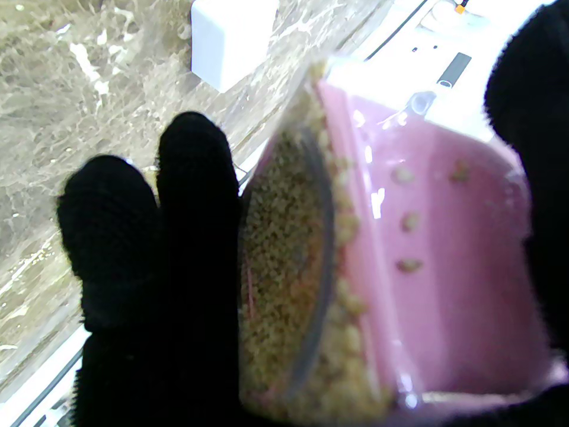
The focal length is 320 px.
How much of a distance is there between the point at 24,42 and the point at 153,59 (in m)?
0.081

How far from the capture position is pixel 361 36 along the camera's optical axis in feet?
2.212

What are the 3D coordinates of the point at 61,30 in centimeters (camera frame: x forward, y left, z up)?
(15.1, 9.9, 8.2)

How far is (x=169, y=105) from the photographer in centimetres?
26.4

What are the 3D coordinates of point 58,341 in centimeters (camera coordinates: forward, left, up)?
(40.1, 26.4, -15.1)

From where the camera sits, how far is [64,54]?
160 millimetres

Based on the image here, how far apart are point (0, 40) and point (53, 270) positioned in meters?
0.207

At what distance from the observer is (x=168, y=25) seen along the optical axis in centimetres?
20.4

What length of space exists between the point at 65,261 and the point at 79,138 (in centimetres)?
13.8

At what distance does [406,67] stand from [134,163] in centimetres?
69.4

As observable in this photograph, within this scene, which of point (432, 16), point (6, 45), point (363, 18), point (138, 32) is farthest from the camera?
point (432, 16)

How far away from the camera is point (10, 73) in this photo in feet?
0.476

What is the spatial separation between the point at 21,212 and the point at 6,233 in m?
0.016

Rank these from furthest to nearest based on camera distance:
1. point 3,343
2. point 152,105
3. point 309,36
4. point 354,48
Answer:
point 354,48
point 309,36
point 3,343
point 152,105

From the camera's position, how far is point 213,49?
0.226m

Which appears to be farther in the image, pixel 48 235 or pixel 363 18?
pixel 363 18

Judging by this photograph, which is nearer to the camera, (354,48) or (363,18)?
(363,18)

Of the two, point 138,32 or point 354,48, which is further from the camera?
point 354,48

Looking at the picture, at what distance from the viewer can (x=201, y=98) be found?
0.988 ft

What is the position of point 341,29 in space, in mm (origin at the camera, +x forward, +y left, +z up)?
(517, -94, 297)

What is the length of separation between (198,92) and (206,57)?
0.183 feet

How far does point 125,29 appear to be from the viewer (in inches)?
7.08

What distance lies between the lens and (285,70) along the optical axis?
428 mm
